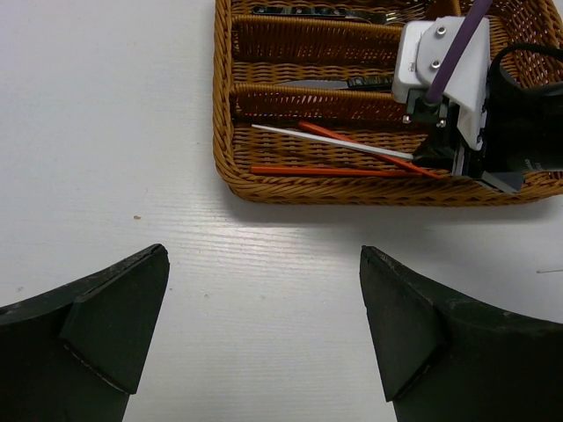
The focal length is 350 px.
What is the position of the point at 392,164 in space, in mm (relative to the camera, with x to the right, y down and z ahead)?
(132, -55, 385)

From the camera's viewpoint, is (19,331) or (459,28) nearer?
(19,331)

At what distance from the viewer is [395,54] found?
1.320 feet

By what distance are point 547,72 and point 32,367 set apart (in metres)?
0.538

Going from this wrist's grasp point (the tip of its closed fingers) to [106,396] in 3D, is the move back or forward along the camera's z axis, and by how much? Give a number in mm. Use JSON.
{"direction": "back", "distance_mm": 53}

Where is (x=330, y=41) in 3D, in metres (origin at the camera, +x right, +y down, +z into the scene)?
(0.062, -0.194, 0.385)

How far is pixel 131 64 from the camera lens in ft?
1.281

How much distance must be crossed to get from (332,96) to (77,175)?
0.879 feet

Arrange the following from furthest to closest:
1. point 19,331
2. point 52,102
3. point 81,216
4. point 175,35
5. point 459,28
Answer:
point 175,35 > point 52,102 > point 81,216 > point 459,28 > point 19,331

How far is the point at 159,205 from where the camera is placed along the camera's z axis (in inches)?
13.70

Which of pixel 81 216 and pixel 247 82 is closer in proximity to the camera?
pixel 81 216

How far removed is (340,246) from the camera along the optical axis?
14.02 inches

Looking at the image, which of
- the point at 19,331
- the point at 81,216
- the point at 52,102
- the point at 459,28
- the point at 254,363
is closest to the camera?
the point at 19,331

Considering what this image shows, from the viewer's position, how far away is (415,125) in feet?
1.308

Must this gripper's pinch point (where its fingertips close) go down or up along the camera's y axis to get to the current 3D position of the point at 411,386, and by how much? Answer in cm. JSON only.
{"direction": "down", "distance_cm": 3.0}

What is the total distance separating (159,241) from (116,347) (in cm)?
24.5

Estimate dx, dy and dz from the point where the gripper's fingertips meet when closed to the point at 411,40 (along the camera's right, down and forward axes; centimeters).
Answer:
(8.4, -11.7, 4.8)

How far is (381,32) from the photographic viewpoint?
0.374m

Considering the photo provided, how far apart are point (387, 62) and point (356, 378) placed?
35.6 cm

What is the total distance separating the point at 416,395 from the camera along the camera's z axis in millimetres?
89

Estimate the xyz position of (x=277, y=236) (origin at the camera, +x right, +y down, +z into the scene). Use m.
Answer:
(0.003, 0.023, 0.352)

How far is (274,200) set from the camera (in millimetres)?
350

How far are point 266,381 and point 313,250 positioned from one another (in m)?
0.131

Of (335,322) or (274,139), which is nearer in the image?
(335,322)

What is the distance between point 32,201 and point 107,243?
88 mm

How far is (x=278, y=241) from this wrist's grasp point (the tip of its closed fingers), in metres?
0.202

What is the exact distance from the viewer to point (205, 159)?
1.204 feet
